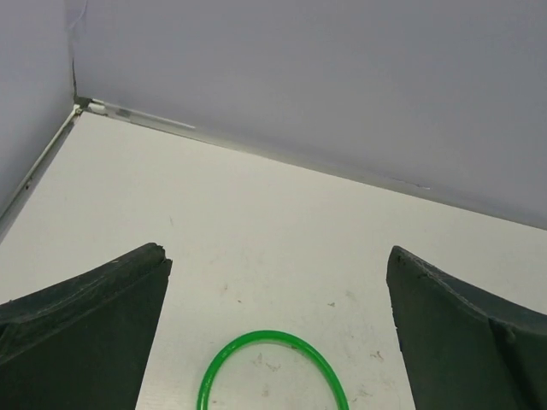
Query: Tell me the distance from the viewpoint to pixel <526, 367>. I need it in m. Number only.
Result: 0.058
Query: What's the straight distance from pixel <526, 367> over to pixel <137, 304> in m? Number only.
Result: 0.106
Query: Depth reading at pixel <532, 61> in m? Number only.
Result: 0.558
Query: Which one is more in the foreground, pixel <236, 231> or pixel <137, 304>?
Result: pixel <137, 304>
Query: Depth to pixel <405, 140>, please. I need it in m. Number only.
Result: 0.700
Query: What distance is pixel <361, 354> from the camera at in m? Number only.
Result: 0.512
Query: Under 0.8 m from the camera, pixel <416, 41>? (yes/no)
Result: yes
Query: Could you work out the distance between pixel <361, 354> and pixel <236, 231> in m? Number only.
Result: 0.258
